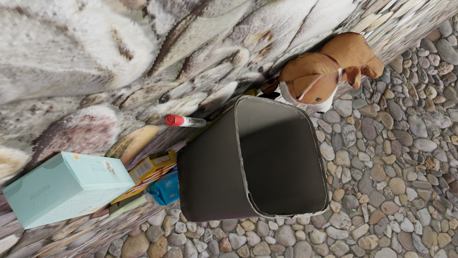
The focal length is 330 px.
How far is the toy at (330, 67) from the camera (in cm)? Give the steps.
Edge pixels: (265, 93), (358, 33)
Real span parallel to the image plane ~ 20.1 cm
Span in pixels = sqrt((358 - 265)**2 + (93 - 33)**2) = 111 px
Depth = focal length * real span / span in pixels = 330 * 20.1 / 111 = 59.8 cm
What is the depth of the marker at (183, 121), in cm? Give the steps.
Edge pixels: (165, 120), (207, 122)
Real span parallel to the image plane ~ 6.6 cm
Span in pixels = sqrt((207 - 165)**2 + (122 - 120)**2) = 42 px
Depth = focal length * real span / span in pixels = 330 * 6.6 / 42 = 51.9 cm
